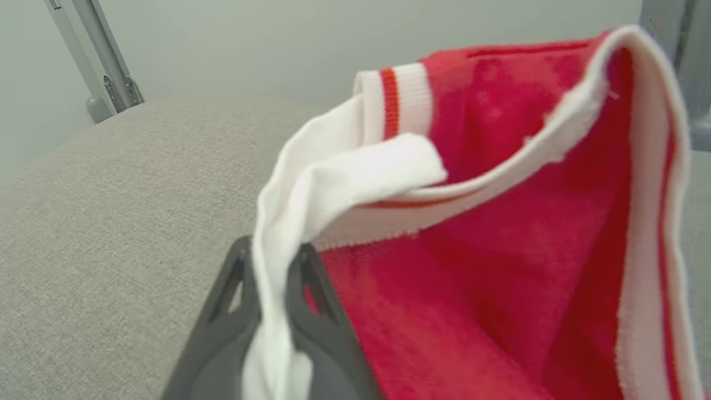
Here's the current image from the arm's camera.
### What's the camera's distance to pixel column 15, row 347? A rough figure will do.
Close to 26 cm.

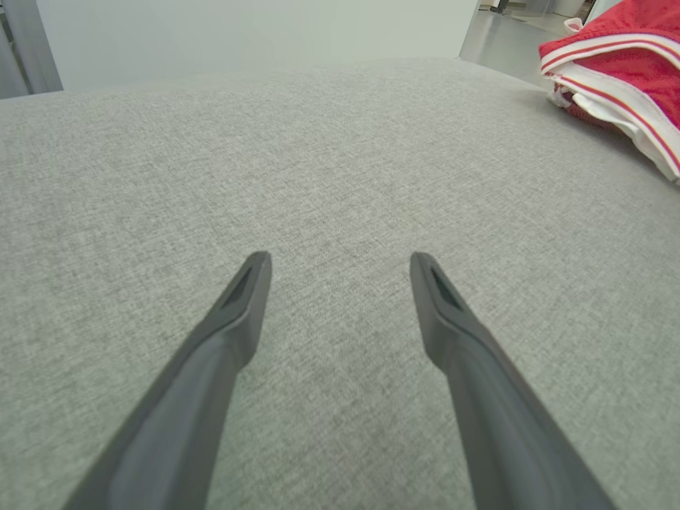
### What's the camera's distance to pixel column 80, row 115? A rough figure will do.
Close to 18 cm.

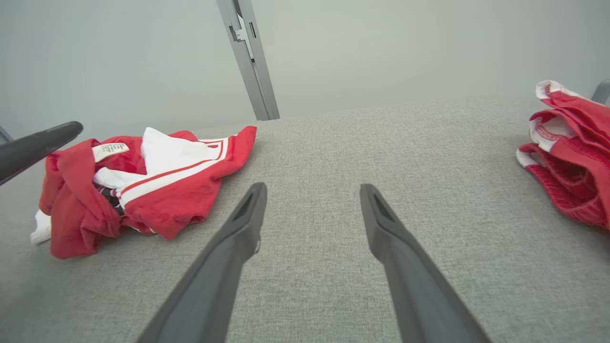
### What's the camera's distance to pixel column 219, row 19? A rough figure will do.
Close to 58 cm.

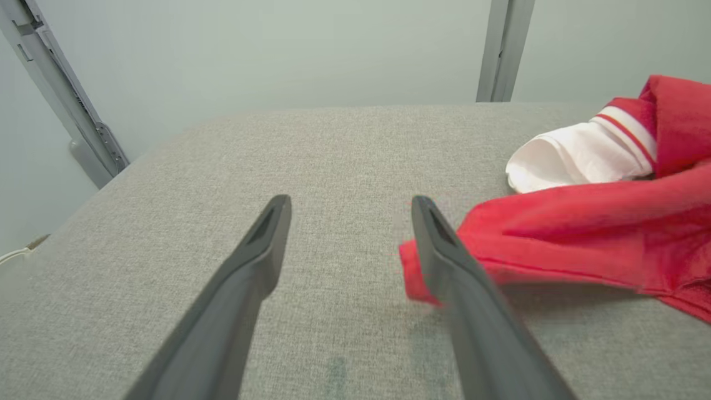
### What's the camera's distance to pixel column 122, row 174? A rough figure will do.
Close to 32 cm.

